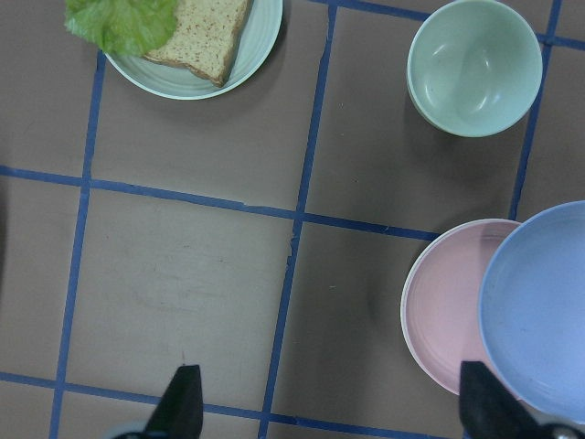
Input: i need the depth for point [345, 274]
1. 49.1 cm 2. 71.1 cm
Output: 1.
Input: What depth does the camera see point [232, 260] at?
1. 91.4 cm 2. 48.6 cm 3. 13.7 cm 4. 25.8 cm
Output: 2.
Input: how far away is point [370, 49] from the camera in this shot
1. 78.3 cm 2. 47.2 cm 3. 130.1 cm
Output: 2.
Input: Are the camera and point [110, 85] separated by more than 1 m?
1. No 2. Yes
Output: 1.
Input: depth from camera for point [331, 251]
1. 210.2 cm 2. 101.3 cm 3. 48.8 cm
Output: 3.
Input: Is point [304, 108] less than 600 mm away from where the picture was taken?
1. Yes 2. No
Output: 1.
